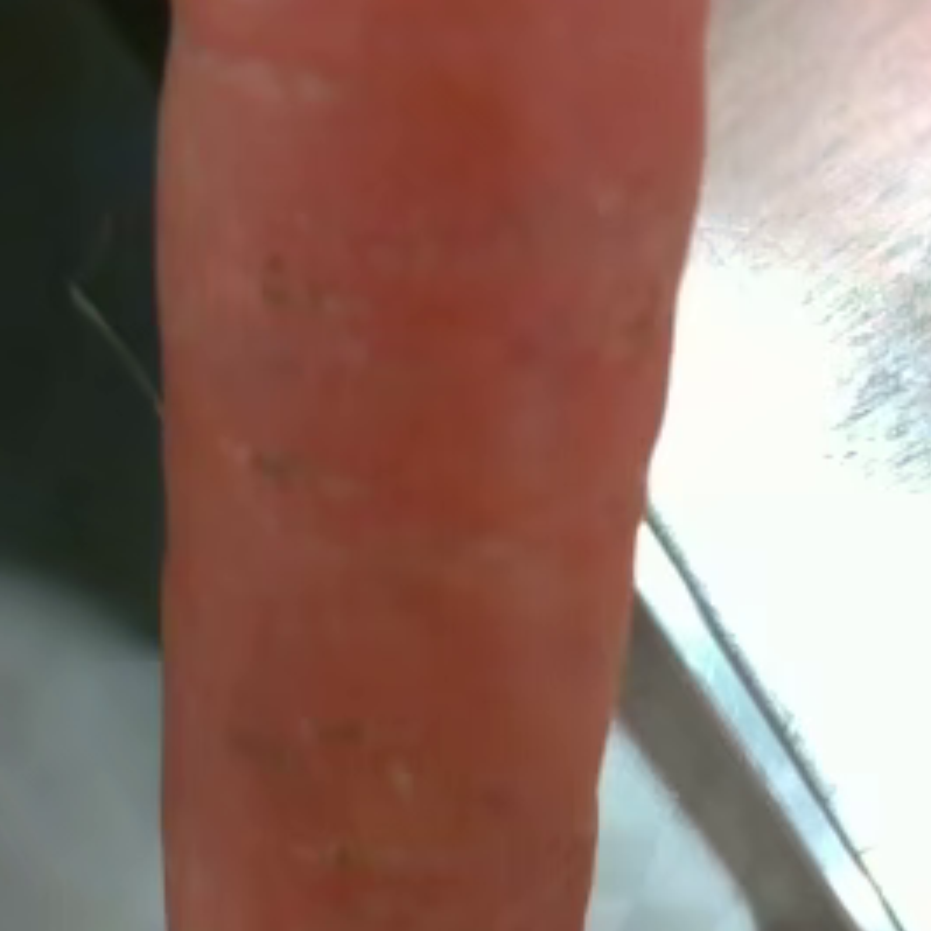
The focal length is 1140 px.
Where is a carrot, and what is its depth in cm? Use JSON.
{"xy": [432, 141], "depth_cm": 5.5}
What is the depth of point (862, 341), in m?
0.104
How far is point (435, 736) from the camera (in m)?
0.065
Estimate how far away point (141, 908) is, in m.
0.137
